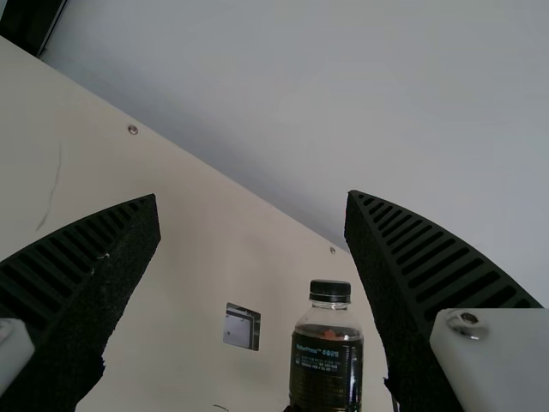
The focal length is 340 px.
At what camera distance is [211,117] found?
1.640 feet

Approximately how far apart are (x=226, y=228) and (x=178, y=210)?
8.0cm

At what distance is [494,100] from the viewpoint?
18.94 inches

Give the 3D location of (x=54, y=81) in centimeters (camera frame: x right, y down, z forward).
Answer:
(-26.0, -14.1, 39.2)

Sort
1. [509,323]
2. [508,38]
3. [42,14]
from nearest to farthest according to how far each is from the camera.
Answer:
[509,323]
[42,14]
[508,38]

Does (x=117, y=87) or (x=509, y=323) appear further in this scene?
(x=117, y=87)

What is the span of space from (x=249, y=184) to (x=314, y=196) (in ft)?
0.418

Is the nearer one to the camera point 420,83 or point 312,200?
point 420,83

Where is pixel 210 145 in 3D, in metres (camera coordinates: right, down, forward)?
(-0.103, -0.089, 0.542)

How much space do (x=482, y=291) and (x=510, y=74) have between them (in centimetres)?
49.8

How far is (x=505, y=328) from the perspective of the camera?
0.065 metres

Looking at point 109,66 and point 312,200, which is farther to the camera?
point 312,200

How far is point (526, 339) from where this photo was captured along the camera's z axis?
6.3 centimetres

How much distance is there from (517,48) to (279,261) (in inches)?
17.40

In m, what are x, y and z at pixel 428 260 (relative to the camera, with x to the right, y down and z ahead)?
(0.041, 0.016, 0.089)

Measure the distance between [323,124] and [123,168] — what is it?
29.2cm

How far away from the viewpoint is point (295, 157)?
56.4cm

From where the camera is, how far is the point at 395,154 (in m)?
0.559

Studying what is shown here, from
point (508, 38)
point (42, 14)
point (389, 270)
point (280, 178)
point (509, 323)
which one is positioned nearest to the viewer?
point (509, 323)

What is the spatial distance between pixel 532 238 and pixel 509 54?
18.09 inches

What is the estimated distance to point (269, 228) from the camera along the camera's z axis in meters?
0.569

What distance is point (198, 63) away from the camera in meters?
0.436

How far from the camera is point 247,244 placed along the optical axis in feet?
1.692
